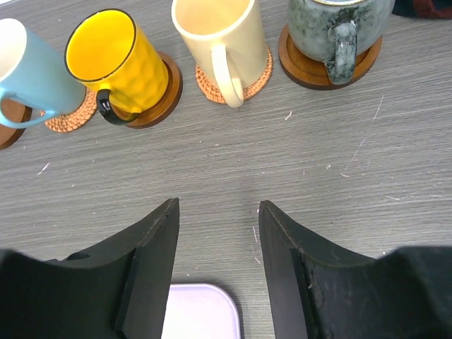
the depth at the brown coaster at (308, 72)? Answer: Somewhere near 306mm.
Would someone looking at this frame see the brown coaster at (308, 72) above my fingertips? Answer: Yes.
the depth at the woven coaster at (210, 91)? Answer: Somewhere near 340mm.
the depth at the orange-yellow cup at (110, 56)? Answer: Somewhere near 337mm.
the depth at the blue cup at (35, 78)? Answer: Somewhere near 312mm.
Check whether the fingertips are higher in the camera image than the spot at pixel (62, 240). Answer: Yes.
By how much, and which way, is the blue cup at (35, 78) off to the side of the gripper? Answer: For the blue cup at (35, 78): 210mm left.
